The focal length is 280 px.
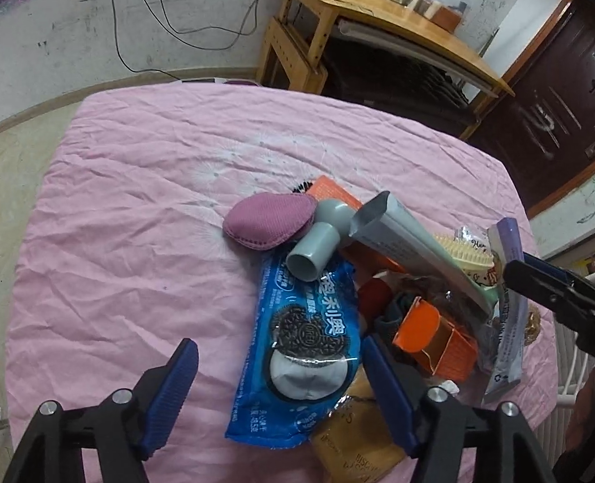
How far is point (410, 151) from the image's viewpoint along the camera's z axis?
26.8 cm

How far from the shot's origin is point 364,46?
3.376 feet

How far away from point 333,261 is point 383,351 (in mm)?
74

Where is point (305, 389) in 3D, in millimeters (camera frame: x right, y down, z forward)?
(4, 62, 104)

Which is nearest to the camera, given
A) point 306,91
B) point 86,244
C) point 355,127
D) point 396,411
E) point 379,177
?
point 396,411

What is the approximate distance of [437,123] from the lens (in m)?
1.098

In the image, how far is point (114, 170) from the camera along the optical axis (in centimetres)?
16.9

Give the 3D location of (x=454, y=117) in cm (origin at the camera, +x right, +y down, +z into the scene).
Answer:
(75.5, -60.8, 106.7)

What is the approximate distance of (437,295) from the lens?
143 millimetres

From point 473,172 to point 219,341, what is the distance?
348mm

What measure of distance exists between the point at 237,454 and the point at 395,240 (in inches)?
5.64

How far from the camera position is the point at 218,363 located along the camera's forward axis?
136 mm

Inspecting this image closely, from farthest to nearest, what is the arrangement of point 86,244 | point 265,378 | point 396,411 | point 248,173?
point 248,173 > point 86,244 > point 265,378 > point 396,411

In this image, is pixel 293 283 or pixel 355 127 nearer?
pixel 293 283

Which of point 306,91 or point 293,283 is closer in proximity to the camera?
point 293,283

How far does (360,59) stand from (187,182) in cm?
110.9

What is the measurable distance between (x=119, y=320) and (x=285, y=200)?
4.83 inches

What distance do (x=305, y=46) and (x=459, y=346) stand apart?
1.129m

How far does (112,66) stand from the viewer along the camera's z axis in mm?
998

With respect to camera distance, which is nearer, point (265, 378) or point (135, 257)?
point (265, 378)

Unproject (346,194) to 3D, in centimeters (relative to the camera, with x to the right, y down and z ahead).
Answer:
(3.3, -3.2, 18.3)

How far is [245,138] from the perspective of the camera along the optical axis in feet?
0.692

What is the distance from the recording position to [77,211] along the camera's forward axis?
0.147m
